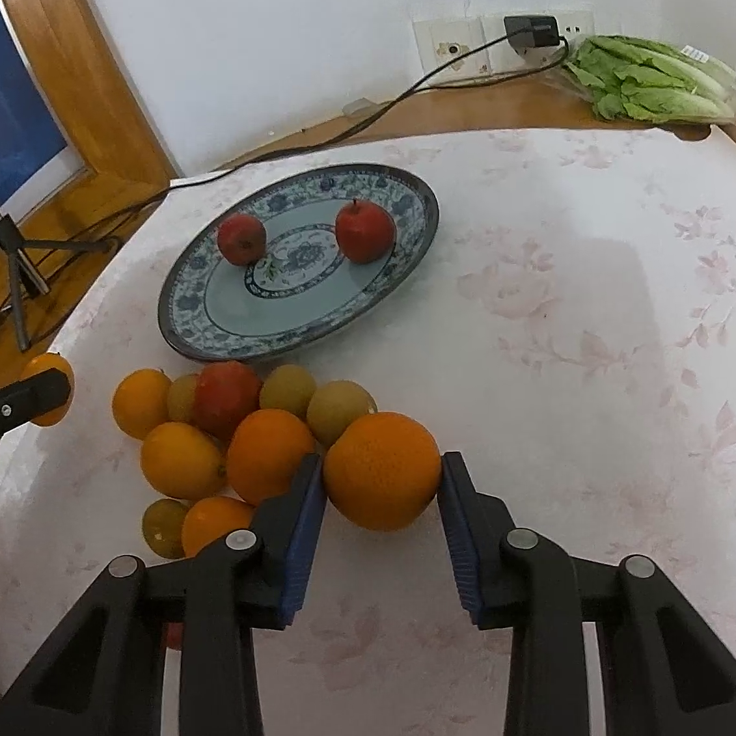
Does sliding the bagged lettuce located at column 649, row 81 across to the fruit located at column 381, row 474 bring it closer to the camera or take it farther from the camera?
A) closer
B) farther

A) closer

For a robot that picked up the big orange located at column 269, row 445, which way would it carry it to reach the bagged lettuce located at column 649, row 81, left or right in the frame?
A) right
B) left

A) right

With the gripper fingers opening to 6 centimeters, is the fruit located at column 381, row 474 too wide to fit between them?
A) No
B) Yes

A) No

